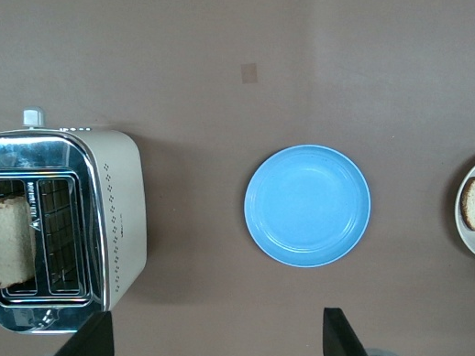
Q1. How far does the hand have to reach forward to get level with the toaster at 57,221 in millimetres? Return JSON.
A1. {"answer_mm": 274}

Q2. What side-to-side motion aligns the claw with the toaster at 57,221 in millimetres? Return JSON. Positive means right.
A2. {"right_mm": -221}

